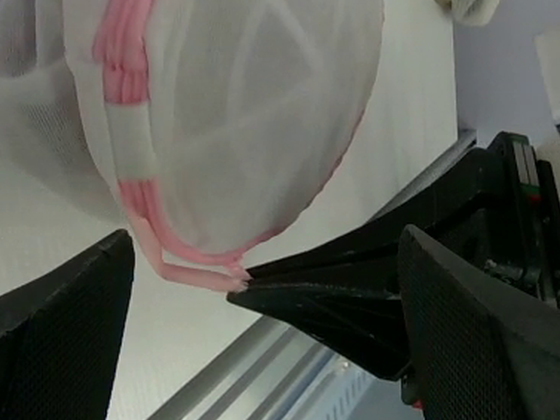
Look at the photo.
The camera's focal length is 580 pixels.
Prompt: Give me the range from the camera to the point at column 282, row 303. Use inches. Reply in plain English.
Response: As far as I can tell, the point at column 282, row 303 is 9.8in from the camera.

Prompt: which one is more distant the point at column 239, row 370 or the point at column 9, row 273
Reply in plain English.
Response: Comparing the point at column 239, row 370 with the point at column 9, row 273, the object at greater depth is the point at column 239, row 370.

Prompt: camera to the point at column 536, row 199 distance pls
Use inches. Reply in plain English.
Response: The camera is separated from the point at column 536, row 199 by 7.8in.

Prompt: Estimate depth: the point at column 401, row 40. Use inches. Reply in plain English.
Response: The point at column 401, row 40 appears at a camera distance of 21.3in.

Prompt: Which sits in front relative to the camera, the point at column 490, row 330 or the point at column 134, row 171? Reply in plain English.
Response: Of the point at column 134, row 171 and the point at column 490, row 330, the one nearer the lens is the point at column 490, row 330.

